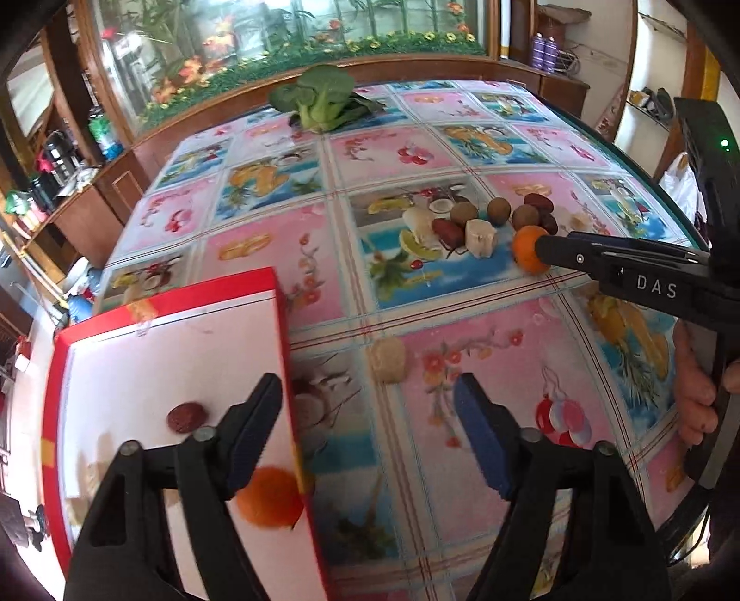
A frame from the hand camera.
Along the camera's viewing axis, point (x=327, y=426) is 14.1 cm out.
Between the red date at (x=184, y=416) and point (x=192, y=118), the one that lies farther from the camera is point (x=192, y=118).
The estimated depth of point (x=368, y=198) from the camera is 24.0 cm.
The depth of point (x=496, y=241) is 18.8 cm.
